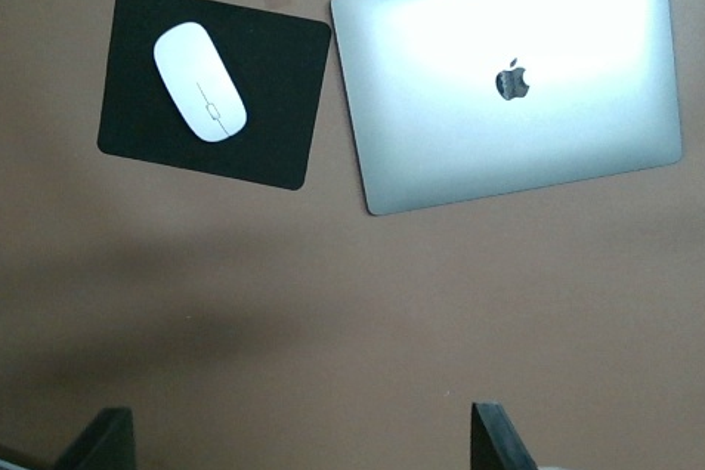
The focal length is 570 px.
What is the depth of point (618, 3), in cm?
51.5
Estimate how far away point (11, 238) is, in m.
0.581
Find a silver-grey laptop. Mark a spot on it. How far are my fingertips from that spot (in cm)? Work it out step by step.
Where the fingertips would meet: pixel (305, 418), depth ≈ 16.4 cm
Silver-grey laptop: pixel (522, 73), depth ≈ 52.8 cm
Ahead = object depth − fingertip depth = 52.8 − 16.4 = 36.4 cm
Right of the fingertips ≈ 17.7 cm
Down from the fingertips ≈ -18.1 cm
Distance = √(ahead² + right² + down²) = √(36.4² + 17.7² + (-18.1)²) = 44.3 cm
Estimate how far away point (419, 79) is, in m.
0.532
